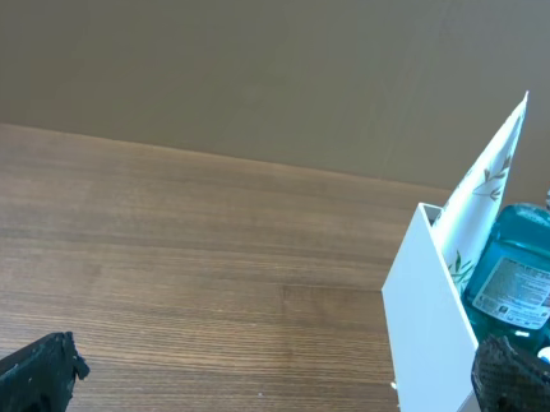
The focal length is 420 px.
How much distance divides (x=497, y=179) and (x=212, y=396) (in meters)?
0.24

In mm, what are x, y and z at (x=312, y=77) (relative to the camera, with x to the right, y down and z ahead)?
(51, -179, 575)

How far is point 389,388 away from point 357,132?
0.40 metres

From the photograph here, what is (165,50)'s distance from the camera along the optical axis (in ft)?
1.79

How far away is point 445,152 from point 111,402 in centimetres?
57.9

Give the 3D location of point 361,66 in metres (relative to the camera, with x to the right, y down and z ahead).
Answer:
(0.120, -0.192, 0.572)

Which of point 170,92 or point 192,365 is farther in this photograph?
point 170,92

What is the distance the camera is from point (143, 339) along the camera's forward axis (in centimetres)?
30.4

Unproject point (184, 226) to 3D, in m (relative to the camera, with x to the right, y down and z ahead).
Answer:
(-0.096, 0.022, 0.441)

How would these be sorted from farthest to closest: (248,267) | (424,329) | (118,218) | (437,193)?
(437,193) → (118,218) → (248,267) → (424,329)

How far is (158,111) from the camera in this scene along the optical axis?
0.59 metres

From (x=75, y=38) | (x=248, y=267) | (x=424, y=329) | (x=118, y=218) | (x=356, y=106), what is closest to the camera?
(x=424, y=329)

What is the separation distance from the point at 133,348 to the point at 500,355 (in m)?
0.27

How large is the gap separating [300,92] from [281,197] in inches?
6.15

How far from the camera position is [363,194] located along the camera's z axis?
0.60m

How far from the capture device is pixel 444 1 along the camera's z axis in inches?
20.94

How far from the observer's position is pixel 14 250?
35.8 cm

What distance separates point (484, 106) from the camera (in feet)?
2.01

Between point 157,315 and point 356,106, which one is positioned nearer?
point 157,315

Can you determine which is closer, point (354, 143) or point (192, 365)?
point (192, 365)

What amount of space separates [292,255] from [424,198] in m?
0.30

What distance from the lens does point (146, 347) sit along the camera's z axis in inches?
11.79

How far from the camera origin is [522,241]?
31.0cm
